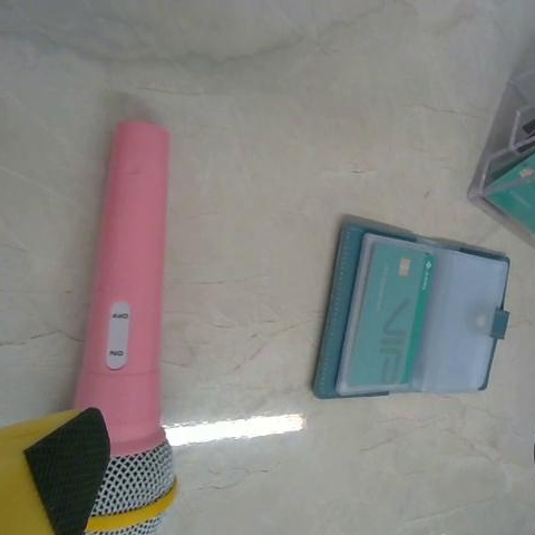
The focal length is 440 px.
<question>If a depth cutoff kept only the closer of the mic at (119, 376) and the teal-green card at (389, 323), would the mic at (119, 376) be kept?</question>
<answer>yes</answer>
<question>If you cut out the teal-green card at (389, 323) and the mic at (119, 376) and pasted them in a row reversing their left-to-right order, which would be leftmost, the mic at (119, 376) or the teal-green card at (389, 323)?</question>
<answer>the teal-green card</answer>
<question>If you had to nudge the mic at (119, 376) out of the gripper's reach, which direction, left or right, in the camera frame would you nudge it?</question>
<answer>left</answer>
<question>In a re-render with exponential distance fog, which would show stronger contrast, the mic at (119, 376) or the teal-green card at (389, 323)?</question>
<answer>the mic</answer>
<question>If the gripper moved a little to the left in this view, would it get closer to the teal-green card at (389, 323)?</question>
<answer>no</answer>
